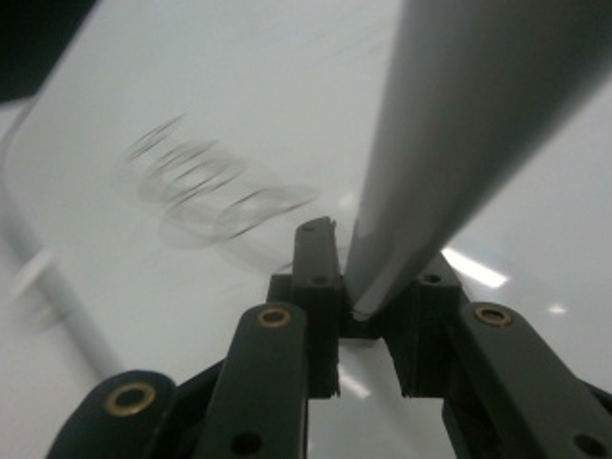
Relative to the camera, pixel (18, 161) sits at a depth of 25.4 centimetres.
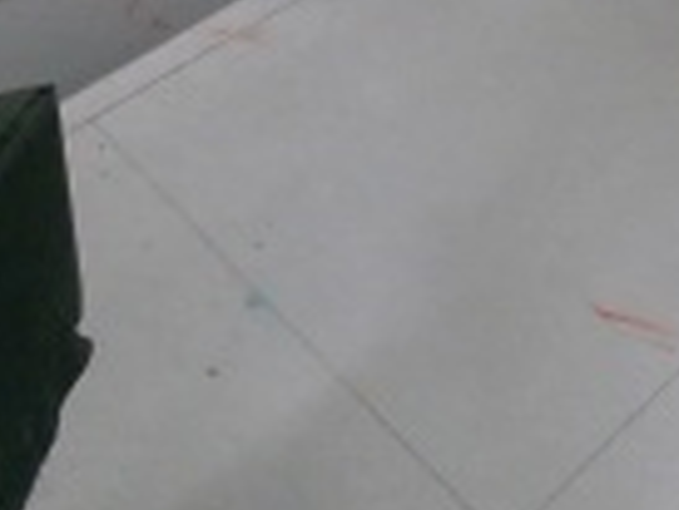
Relative to the camera, pixel (359, 458) sits at a depth of 14.9 centimetres.
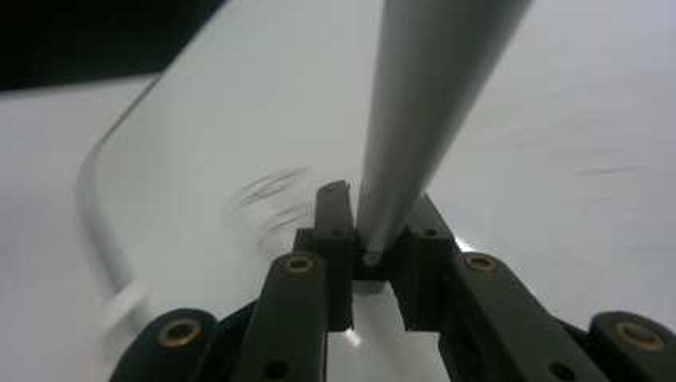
Relative to the camera, pixel (327, 38) sits at a depth of 16.8 centimetres.
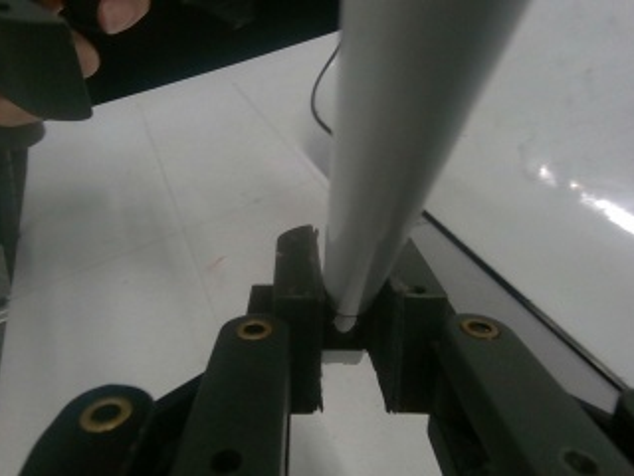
Relative to the camera, pixel (212, 338) sits at a depth of 20.6 centimetres.
